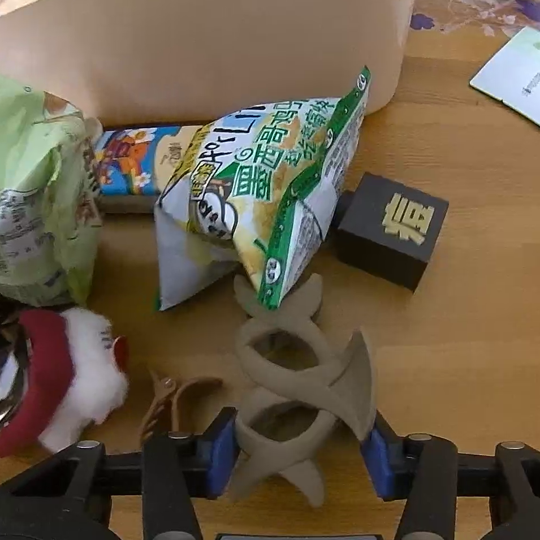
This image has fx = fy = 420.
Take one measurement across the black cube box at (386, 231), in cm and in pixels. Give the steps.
Physical size ≈ 4.3 cm
Edge pixels: (369, 273), (405, 185)
Apparent size = √((405 − 369)² + (273 − 185)²) = 95 px
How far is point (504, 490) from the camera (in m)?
0.072
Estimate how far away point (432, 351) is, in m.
0.179
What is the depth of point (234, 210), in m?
0.137
